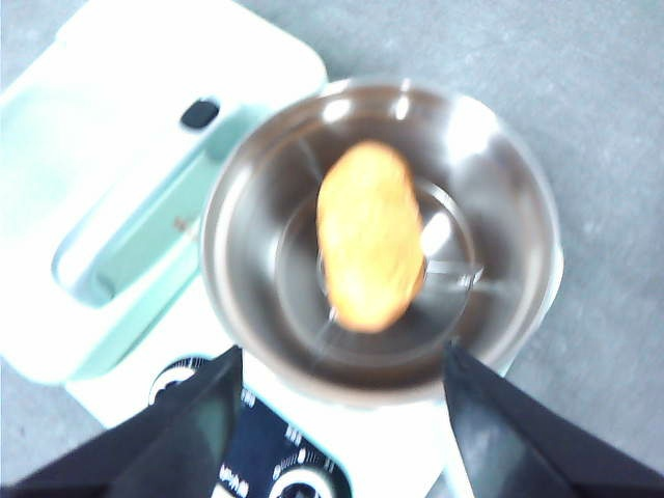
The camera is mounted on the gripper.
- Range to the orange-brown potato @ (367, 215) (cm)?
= 20.9
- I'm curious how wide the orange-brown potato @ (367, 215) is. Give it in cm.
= 4.6
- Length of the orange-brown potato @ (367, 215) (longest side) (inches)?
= 3.6
